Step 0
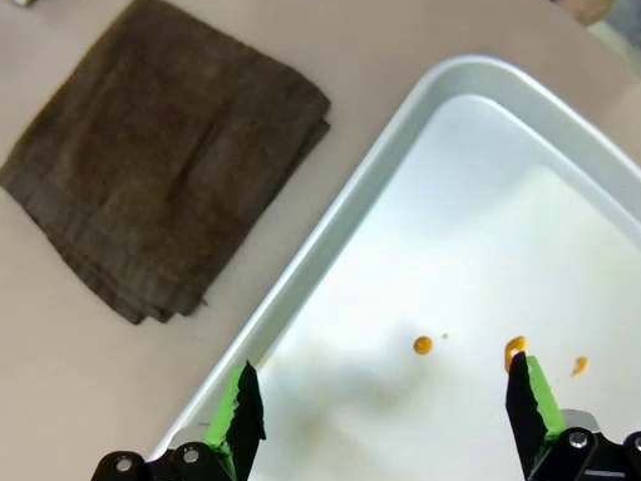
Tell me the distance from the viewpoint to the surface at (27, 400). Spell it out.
Twenty-three centimetres.
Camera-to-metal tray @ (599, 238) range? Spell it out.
Twenty-six centimetres.
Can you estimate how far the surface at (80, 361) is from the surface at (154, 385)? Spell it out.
Five centimetres.
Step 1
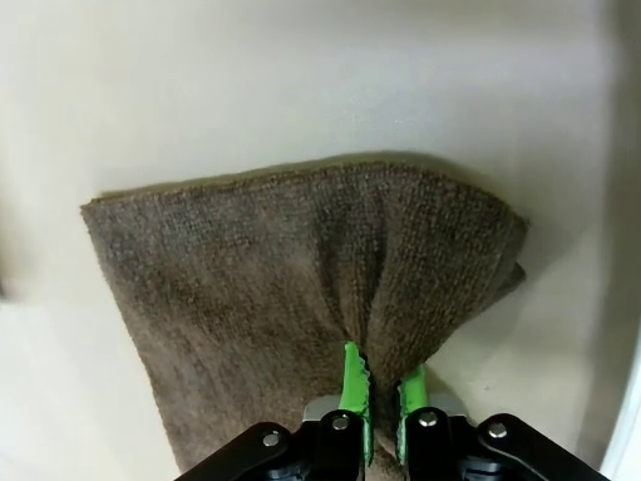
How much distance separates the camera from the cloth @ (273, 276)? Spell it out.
Fifteen centimetres.
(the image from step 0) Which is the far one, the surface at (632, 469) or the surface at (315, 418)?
The surface at (315, 418).
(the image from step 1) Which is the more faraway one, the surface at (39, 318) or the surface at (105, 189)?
The surface at (39, 318).
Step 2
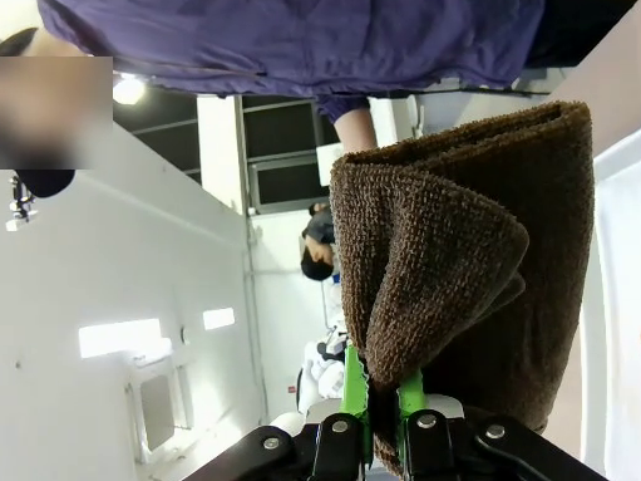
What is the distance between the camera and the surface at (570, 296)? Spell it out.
Thirteen centimetres.
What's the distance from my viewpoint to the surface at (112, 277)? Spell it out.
Two hundred sixty-eight centimetres.
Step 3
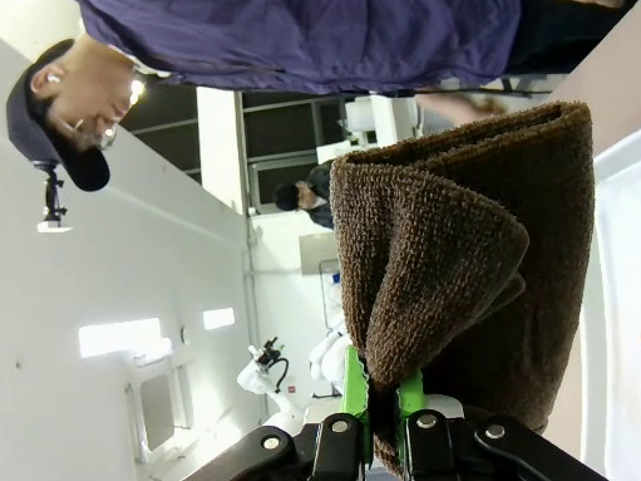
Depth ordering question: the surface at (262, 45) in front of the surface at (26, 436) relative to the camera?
Yes.
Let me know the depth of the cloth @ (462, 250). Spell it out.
Ten centimetres.
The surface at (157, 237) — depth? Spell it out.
Three hundred forty-nine centimetres.
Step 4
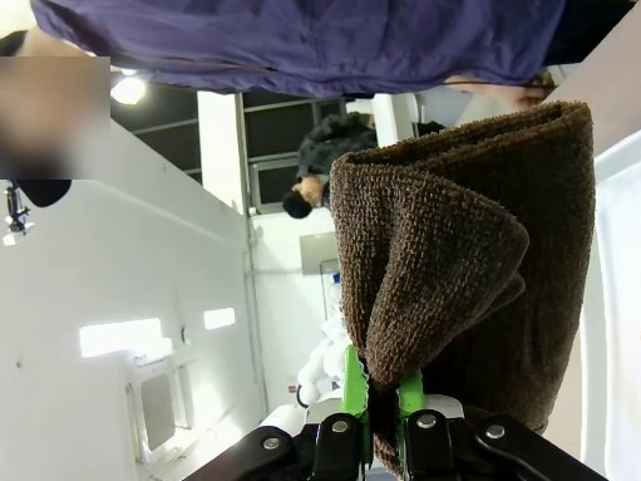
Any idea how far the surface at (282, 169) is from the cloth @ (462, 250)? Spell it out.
Six hundred sixty-nine centimetres.
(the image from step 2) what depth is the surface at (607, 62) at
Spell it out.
Thirty-four centimetres.
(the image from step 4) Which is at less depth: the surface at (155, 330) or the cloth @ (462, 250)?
The cloth @ (462, 250).
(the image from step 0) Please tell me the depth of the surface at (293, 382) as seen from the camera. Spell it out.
Twenty-four centimetres.
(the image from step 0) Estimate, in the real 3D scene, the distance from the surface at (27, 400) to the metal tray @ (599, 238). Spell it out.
Thirty-seven centimetres.
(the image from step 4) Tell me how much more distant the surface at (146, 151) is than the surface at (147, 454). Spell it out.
Eighty-one centimetres.
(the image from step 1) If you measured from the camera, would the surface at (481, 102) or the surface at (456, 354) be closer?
The surface at (481, 102).
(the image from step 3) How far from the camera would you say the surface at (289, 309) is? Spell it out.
Six hundred twenty-one centimetres.
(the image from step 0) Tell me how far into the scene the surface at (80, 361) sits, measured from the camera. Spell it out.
Twenty-three centimetres.
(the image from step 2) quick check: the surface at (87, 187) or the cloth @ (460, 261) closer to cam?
The cloth @ (460, 261).
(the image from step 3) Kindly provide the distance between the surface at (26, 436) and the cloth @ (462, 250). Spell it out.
Two hundred twenty centimetres.
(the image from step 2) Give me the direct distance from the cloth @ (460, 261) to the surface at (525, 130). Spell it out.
Four centimetres.
